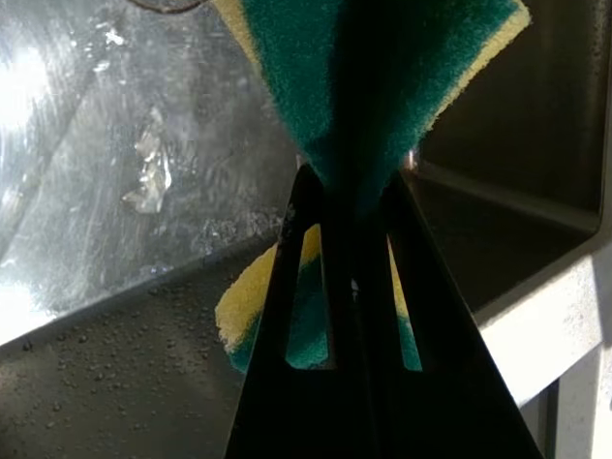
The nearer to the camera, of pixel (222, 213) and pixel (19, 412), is pixel (19, 412).
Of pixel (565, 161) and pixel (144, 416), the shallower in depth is pixel (144, 416).
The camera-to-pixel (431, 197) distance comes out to 24.3 inches.
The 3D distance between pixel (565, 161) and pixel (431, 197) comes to 5.1 inches.
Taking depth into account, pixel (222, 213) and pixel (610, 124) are 12.6 inches apart.
